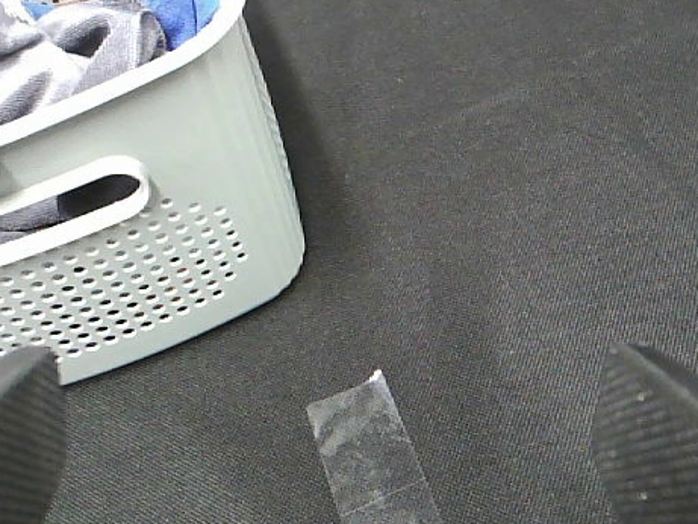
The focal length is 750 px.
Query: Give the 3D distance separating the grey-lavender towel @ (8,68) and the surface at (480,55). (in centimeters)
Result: Close to 32.0 centimetres.
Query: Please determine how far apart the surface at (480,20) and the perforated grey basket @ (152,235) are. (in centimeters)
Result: I'd say 33.8 centimetres.
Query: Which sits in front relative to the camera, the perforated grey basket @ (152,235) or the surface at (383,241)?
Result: The perforated grey basket @ (152,235), by the look of it.
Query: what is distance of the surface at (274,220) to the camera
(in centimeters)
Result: Looks like 39.5 centimetres.
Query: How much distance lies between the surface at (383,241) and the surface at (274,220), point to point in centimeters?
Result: About 8.7 centimetres, straight-line.
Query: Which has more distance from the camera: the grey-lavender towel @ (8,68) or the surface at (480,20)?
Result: That would be the surface at (480,20).
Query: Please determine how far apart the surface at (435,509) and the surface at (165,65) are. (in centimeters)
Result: Estimated: 23.4 centimetres.
